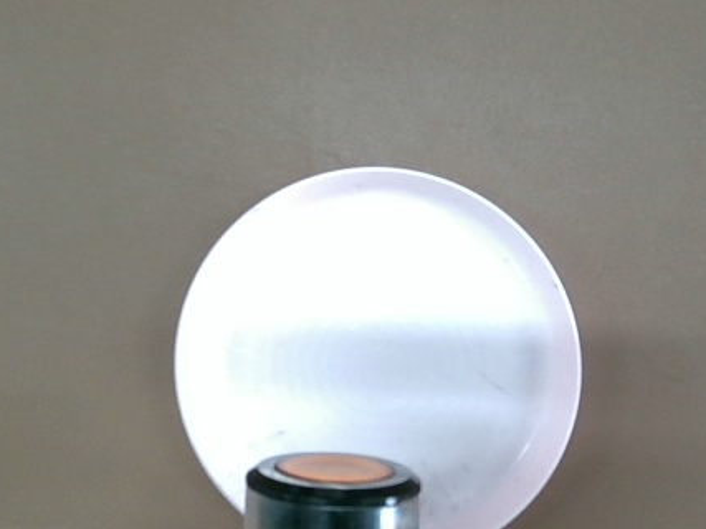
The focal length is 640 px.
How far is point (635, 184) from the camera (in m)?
0.281
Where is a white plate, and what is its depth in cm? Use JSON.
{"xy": [377, 314], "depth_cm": 29.4}
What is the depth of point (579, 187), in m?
0.283
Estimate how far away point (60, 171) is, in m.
0.302
